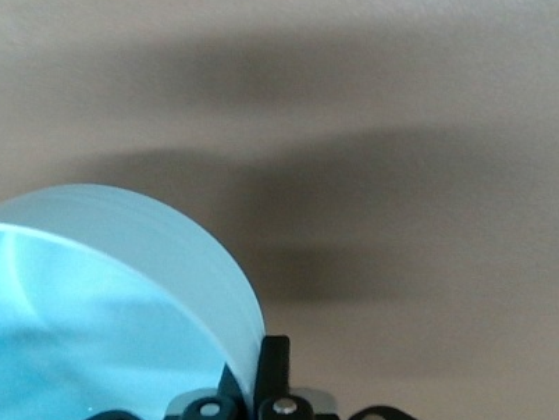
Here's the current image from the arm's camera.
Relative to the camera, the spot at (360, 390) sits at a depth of 0.26 meters.
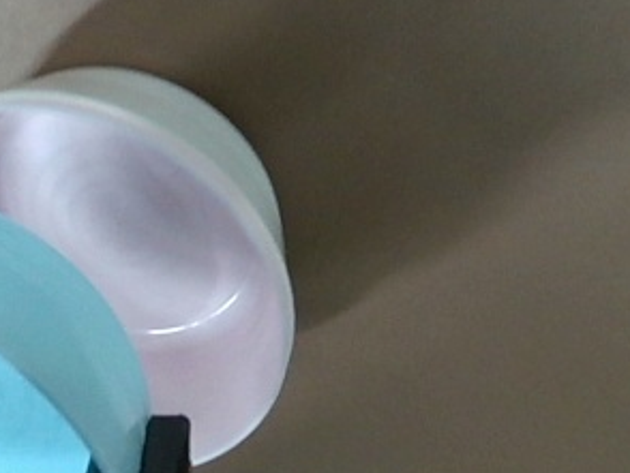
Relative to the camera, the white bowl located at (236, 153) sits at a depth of 0.22 meters.
